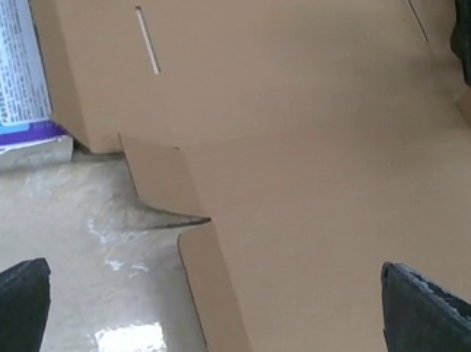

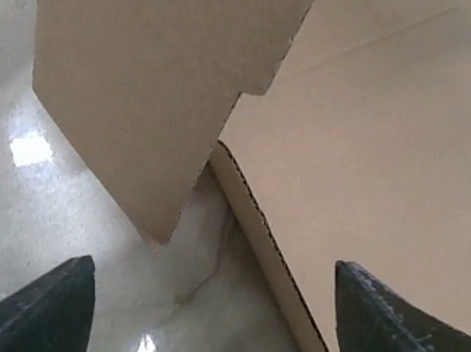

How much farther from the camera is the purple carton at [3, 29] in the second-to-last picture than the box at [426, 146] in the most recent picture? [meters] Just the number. 0.076
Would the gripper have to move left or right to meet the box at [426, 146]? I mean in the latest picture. right
